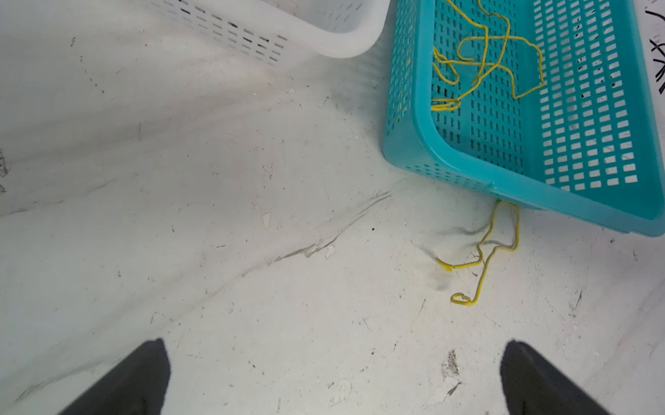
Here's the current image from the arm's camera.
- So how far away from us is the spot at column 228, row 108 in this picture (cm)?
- 26.4 cm
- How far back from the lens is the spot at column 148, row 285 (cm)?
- 22.8 cm
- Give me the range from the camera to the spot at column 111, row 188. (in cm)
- 22.7 cm
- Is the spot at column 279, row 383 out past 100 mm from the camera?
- yes
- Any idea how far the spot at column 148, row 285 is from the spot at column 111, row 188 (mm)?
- 65 mm
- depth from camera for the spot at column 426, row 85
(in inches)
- 8.0 in
